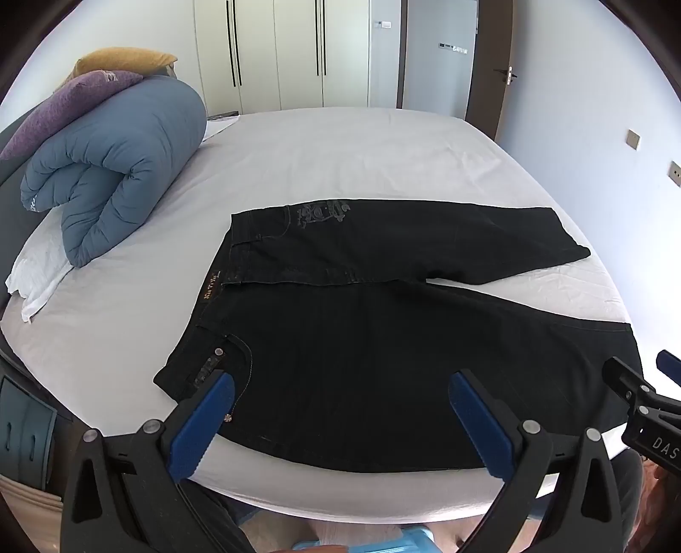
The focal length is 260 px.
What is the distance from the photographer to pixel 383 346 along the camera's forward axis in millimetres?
283

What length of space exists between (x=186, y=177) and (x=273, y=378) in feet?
2.375

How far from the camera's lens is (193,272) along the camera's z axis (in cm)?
39.8

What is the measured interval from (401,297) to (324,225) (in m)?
0.186

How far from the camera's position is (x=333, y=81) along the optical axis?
211.3 centimetres

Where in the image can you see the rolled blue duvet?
(114,170)

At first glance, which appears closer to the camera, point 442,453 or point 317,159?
point 442,453

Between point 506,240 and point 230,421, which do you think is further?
point 506,240

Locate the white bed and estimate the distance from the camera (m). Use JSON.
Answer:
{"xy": [341, 149], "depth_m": 0.717}

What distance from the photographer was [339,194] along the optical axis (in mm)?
534

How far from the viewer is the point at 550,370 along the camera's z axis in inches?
9.86

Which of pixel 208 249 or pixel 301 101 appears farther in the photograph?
pixel 301 101

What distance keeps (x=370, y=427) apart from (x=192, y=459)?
0.667 feet

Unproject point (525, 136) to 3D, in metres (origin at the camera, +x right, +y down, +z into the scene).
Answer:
(1.897, -1.596, 1.785)

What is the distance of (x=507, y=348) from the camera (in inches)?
10.74

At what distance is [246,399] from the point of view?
0.820ft

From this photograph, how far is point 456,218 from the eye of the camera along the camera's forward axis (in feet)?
1.446

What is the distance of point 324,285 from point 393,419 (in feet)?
0.610

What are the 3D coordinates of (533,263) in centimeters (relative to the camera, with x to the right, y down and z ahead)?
(34.4, -5.2, 36.5)
